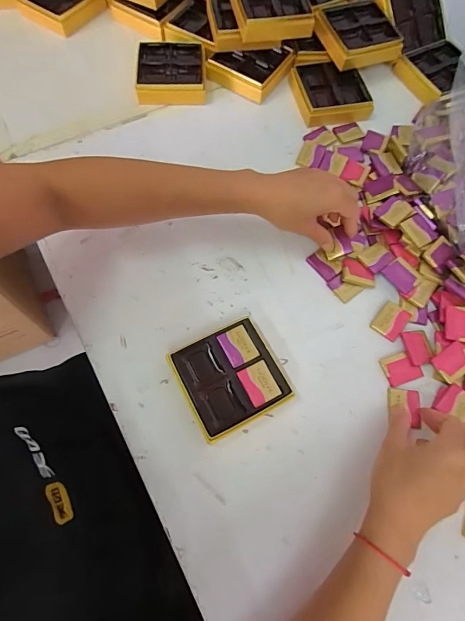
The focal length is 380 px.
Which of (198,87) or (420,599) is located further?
(198,87)

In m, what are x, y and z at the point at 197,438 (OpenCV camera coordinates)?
(-0.035, 0.129, 0.380)

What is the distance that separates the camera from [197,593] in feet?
1.07

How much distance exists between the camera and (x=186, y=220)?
0.48m

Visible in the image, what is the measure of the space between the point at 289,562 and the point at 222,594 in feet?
0.21

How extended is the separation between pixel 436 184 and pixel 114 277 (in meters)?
0.42

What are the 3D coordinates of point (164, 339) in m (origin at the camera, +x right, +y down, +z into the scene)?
(-0.076, 0.032, 0.418)

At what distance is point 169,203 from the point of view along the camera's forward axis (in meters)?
0.39

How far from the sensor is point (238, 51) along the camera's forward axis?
22.62 inches

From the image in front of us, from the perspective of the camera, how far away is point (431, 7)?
0.61 meters

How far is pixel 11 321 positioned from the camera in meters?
1.01

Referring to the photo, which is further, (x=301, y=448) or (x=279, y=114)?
(x=279, y=114)

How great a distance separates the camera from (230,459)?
0.37 m

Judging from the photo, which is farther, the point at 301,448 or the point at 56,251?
the point at 56,251

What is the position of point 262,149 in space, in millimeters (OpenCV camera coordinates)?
(43, -232, 546)

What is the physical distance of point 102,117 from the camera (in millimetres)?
555

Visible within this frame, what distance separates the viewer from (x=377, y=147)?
54.0 centimetres

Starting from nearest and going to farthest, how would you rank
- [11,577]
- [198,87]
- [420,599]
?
[420,599], [11,577], [198,87]

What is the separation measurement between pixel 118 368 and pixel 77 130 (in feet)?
1.19

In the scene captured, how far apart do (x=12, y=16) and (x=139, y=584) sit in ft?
2.86

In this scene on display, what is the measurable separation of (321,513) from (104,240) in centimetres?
38.5

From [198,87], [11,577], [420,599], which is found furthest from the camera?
[198,87]

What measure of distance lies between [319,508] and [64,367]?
1.352ft
